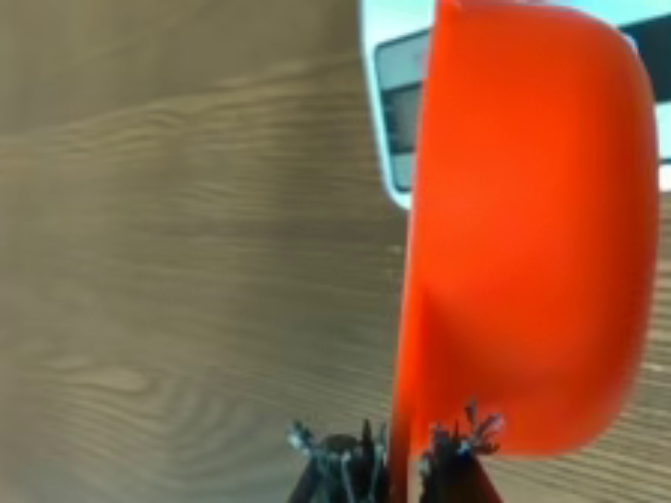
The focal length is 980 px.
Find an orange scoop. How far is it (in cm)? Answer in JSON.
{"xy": [537, 193], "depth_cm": 10.5}
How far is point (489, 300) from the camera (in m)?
0.10
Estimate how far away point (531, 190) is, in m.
0.10
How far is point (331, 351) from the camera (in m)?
0.42
